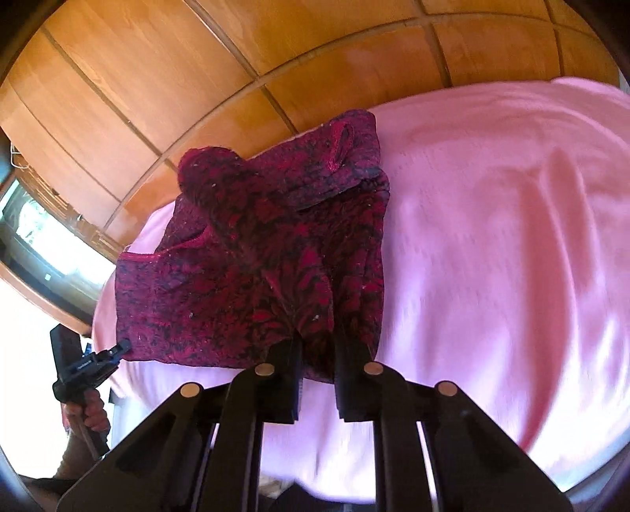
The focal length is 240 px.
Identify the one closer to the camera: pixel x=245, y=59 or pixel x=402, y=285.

pixel x=402, y=285

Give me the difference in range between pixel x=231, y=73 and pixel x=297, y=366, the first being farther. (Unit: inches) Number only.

13.8

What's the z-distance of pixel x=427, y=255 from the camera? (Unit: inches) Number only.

6.4

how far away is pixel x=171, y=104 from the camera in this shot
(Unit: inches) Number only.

19.1

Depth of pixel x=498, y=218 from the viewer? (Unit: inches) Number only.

5.6

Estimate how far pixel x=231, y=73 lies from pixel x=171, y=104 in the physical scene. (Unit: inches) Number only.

8.0

